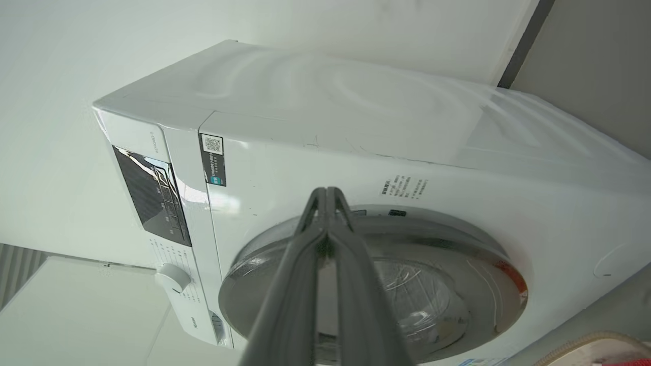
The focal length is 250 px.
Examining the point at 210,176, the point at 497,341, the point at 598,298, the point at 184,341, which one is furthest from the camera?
the point at 184,341

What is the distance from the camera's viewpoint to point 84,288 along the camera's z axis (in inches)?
53.49

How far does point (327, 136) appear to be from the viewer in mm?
293

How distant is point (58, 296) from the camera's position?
128.8 cm

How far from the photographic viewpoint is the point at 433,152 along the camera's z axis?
0.301 metres

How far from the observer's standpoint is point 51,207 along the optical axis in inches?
48.89

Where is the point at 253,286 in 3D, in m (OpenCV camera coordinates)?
(-0.100, 0.155, 0.363)

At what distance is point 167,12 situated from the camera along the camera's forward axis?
732mm

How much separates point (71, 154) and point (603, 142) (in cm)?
171.6

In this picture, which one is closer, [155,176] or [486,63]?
[155,176]

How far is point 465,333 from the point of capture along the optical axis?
0.454 meters

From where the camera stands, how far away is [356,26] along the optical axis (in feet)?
2.377

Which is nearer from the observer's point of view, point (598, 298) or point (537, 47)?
point (598, 298)

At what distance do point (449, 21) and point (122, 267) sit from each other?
2.040 metres

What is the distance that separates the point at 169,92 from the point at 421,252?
0.385 meters

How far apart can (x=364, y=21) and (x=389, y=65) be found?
5.87 inches

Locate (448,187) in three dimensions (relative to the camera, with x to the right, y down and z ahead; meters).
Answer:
(0.149, 0.009, 0.295)

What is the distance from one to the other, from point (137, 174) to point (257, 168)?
16.4 centimetres

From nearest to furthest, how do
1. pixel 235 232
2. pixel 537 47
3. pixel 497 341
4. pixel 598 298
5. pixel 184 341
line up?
pixel 235 232 → pixel 598 298 → pixel 497 341 → pixel 537 47 → pixel 184 341

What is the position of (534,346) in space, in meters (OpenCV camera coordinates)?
(0.505, 0.399, 0.568)

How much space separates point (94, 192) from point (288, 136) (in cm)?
137.3

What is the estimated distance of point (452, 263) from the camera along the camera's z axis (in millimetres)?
310

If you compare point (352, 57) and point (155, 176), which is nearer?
point (155, 176)
